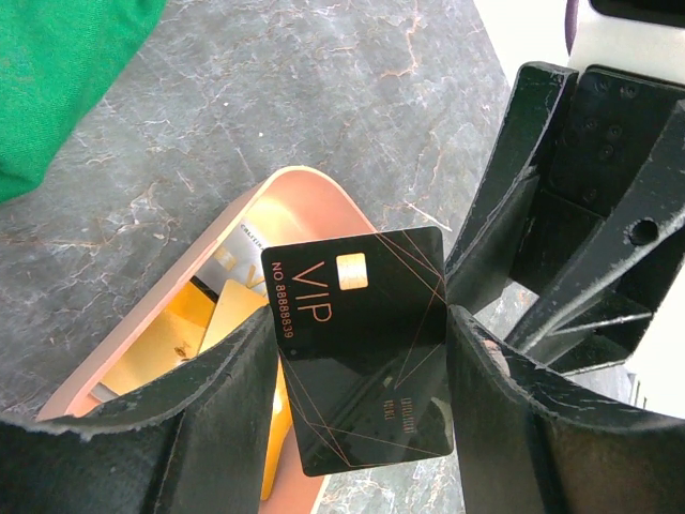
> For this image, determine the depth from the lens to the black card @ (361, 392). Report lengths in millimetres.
That's 147 millimeters.
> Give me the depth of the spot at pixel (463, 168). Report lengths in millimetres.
Estimated at 472 millimeters.
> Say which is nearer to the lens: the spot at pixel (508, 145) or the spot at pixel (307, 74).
I'd say the spot at pixel (508, 145).
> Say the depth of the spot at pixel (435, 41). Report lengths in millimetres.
Roughly 512 millimeters.
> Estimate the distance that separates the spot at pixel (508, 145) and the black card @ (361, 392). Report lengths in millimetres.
Roughly 110 millimeters in a straight line.
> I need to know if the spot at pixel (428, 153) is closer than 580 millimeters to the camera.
yes
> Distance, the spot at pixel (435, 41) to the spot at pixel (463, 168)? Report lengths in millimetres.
About 157 millimeters, straight-line.
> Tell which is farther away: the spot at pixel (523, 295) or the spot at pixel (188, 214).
My answer is the spot at pixel (523, 295).
